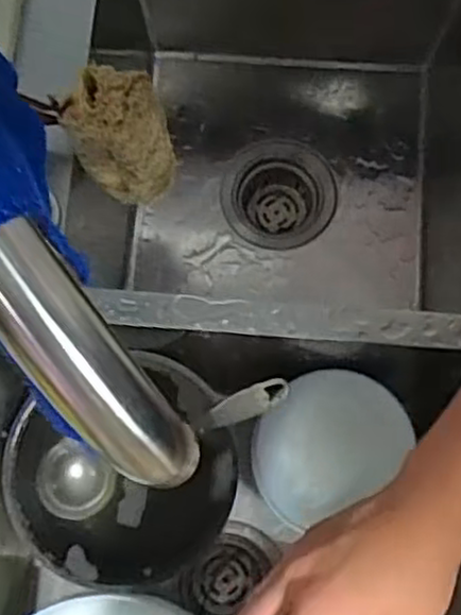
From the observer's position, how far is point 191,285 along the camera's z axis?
27.62 inches

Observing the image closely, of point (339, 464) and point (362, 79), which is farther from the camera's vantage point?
point (362, 79)

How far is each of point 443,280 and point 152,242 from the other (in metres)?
0.270

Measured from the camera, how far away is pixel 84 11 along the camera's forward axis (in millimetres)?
613

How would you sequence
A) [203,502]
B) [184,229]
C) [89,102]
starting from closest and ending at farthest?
[89,102] → [203,502] → [184,229]

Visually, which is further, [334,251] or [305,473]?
[334,251]

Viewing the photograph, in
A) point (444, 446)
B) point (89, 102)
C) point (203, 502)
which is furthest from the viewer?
point (203, 502)

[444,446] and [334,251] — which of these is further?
[334,251]

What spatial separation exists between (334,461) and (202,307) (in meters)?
0.187

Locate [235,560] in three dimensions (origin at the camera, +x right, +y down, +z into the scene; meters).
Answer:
(0.004, 0.234, 0.716)

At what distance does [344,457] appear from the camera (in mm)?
614

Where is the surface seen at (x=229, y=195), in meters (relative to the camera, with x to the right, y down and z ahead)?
(0.000, -0.105, 0.727)

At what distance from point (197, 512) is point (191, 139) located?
35.2cm

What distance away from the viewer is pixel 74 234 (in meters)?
0.696

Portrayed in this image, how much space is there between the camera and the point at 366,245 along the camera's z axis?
72.2 centimetres

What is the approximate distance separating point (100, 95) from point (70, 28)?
5.24 inches

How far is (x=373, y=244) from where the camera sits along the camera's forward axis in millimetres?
722

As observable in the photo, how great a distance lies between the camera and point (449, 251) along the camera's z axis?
716 mm

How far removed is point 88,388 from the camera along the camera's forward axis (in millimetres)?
191

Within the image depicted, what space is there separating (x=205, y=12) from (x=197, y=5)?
0.011m

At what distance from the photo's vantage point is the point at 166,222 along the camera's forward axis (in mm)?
707

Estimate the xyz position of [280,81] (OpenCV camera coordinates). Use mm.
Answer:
(49, -222, 755)

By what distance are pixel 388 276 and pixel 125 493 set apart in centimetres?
31.2
